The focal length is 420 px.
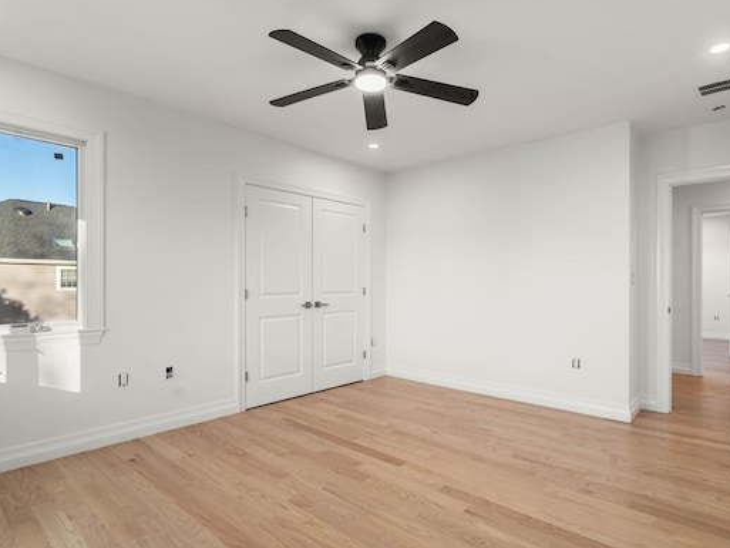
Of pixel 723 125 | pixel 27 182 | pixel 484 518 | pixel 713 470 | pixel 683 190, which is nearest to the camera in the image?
pixel 484 518

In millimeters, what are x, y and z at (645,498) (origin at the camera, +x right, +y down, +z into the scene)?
(1592, 1275, 2269)

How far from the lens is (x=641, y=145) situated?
398 centimetres

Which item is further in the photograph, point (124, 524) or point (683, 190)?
point (683, 190)

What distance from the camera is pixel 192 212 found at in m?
3.74

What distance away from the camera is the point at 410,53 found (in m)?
2.16

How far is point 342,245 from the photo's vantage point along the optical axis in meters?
5.06

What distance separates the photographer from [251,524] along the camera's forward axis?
214cm

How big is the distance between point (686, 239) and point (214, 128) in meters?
5.94

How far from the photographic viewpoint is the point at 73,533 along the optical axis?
2.11 meters

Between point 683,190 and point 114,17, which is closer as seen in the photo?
point 114,17

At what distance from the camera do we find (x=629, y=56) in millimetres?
2638

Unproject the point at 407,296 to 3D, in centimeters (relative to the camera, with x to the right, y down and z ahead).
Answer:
(56, 30, 537)

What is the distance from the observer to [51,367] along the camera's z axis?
9.85 feet

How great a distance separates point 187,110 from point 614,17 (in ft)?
10.4

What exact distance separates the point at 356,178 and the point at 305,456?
337 centimetres

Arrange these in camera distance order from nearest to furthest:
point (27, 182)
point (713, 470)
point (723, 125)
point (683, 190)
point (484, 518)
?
point (484, 518)
point (713, 470)
point (27, 182)
point (723, 125)
point (683, 190)

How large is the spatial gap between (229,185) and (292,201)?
0.71 m

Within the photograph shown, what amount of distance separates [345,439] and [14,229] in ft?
9.08

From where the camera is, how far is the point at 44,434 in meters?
2.96

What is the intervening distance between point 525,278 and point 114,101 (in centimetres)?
395

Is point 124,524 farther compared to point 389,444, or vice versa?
point 389,444

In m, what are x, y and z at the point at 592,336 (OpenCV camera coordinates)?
(2.14, 0.59, 3.82)
